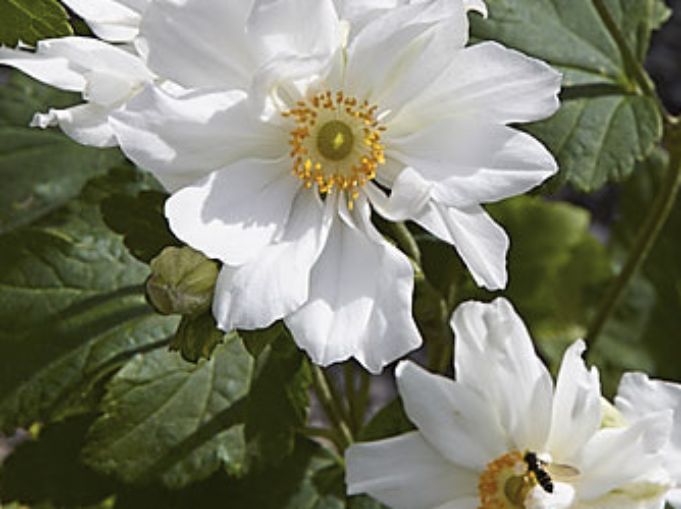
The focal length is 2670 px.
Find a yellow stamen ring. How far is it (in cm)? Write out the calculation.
Pixel: (335, 143)
Edge pixels: (317, 94), (355, 198)
Size in the image = √((355 − 317)² + (198 − 94)²) = 111 px
Actual size ≈ 1.9 cm
Depth = focal length × actual size ÷ size in the image = 2670 × 1.9 ÷ 111 = 45.7 cm
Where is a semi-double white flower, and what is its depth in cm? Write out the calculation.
Pixel: (329, 137)
Edge pixels: (145, 11), (504, 263)
Size in the image = √((504 − 145)² + (263 − 11)²) = 439 px
Actual size ≈ 7.3 cm
Depth = focal length × actual size ÷ size in the image = 2670 × 7.3 ÷ 439 = 44.4 cm
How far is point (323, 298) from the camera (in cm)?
44.6
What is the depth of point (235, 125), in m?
0.444
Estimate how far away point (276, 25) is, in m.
0.438
